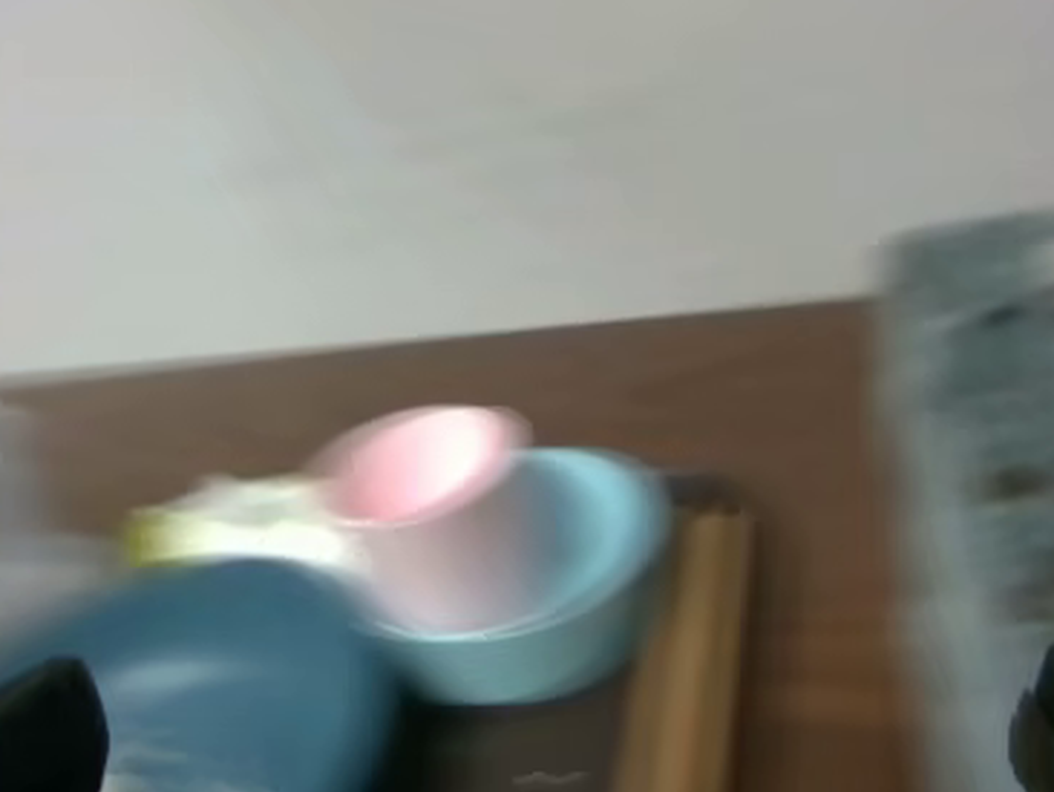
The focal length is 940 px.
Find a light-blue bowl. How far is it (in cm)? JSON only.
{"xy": [528, 663], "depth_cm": 33.5}
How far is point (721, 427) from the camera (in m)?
0.503
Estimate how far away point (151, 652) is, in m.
0.390
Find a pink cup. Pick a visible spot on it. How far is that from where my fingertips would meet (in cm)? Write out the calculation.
Where the fingertips would meet: at (545, 733), depth ≈ 9.5 cm
Pink cup: at (436, 447), depth ≈ 36.8 cm
Ahead = object depth - fingertip depth = 36.8 - 9.5 = 27.3 cm
Right of the fingertips ≈ -4.3 cm
Down from the fingertips ≈ -1.2 cm
Total distance = √(ahead² + right² + down²) = √(27.3² + (-4.3)² + (-1.2)²) = 27.7 cm
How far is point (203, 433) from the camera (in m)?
0.636
